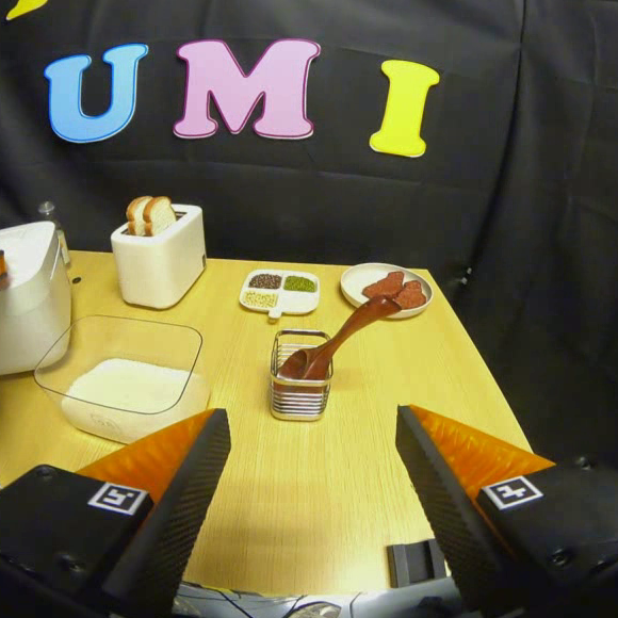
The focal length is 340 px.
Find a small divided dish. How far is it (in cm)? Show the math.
Pixel: (278, 291)
Edge pixels: (241, 290), (320, 297)
Apparent size = sqrt((320 - 241)**2 + (297 - 290)**2) = 79 px
True size ~ 16.2 cm
Depth = focal length * true size / apparent size = 340 * 16.2 / 79 = 69.7 cm
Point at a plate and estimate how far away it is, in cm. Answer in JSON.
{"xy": [355, 283], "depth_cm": 74.5}
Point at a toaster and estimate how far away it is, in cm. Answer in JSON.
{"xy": [159, 249], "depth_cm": 57.0}
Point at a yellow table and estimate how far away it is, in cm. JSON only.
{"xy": [286, 510], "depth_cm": 28.2}
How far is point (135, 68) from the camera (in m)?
0.662
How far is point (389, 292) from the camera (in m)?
0.712
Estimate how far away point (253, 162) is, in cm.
81.9
